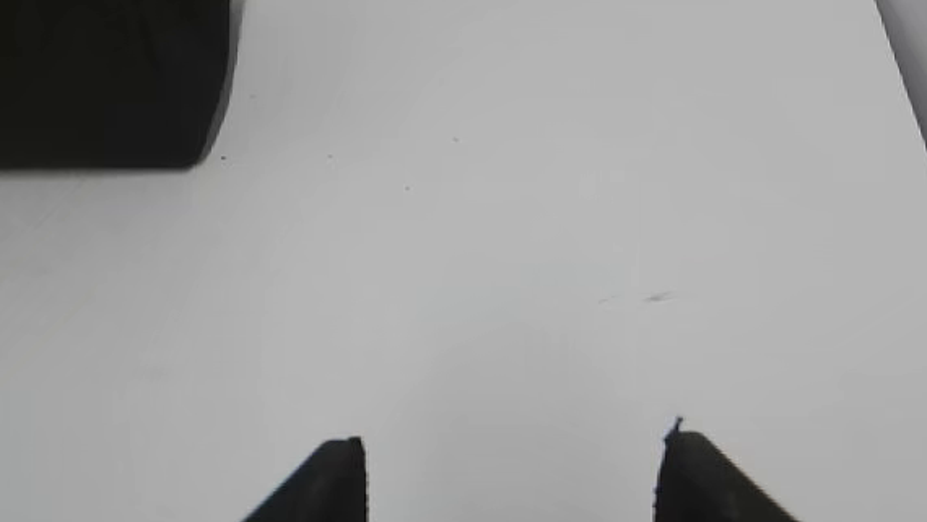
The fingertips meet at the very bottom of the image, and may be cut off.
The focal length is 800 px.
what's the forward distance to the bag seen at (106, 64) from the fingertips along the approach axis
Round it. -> 28 centimeters
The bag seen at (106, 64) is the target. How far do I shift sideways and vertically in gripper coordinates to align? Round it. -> 18 centimeters to the left, 3 centimeters up
